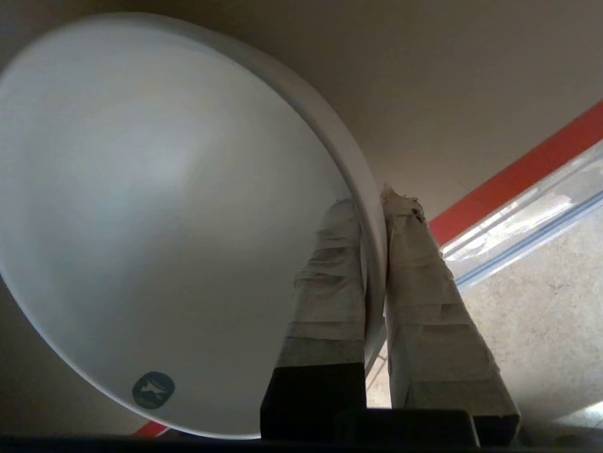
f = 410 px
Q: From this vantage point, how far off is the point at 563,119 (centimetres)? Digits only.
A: 10.7
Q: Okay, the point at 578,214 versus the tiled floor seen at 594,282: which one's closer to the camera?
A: point at 578,214
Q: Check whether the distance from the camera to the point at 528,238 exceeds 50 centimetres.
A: No
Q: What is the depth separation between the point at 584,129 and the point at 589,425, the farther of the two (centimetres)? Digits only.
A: 49.3
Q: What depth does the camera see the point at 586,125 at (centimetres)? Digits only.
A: 10.5
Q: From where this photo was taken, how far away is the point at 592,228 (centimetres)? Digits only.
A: 51.4
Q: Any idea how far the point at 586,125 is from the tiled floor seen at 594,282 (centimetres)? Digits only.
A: 55.5
